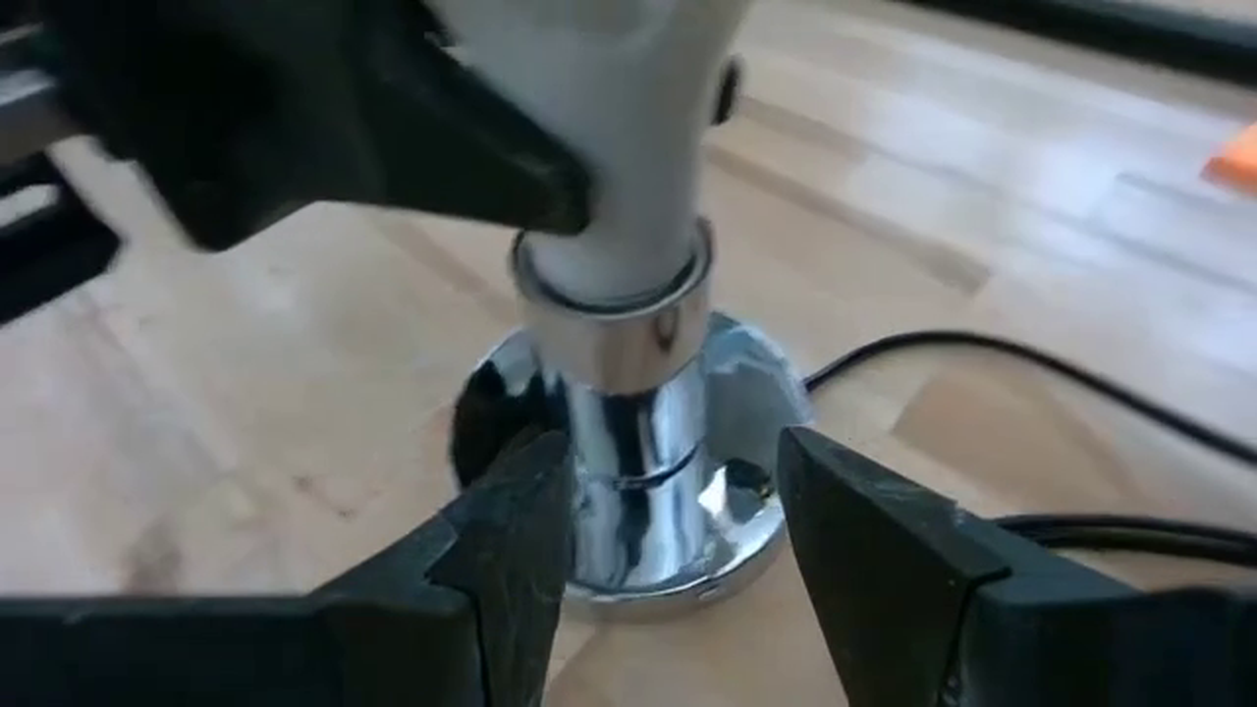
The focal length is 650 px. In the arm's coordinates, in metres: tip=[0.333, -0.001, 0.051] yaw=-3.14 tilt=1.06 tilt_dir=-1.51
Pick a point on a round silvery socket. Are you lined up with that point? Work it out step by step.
Round silvery socket: pixel (627, 462)
Spot straight below the gripper: (697, 581)
Offset right in the picture ≈ -0.014 m
Offset up in the picture ≈ 0.019 m
Picture right, in the arm's axes = (cos(yaw), sin(yaw)) = (cos(-3.14), sin(-3.14)) = (-1.000, -0.002)
Picture up, in the arm's axes = (-sin(yaw), cos(yaw)) = (0.002, -1.000)
Move = offset right × picture right + offset up × picture up = -0.014 × (-1.000, -0.002) + 0.019 × (0.002, -1.000) = (0.014, -0.019) m
New position = tip + move = (0.333, -0.001) + (0.014, -0.019) = (0.347, -0.020) m
Length of the move = √(0.014² + (-0.019)²) = 0.024 m
Lined up (within 0.02 m)? 0.024 ≥ 0.02, so no
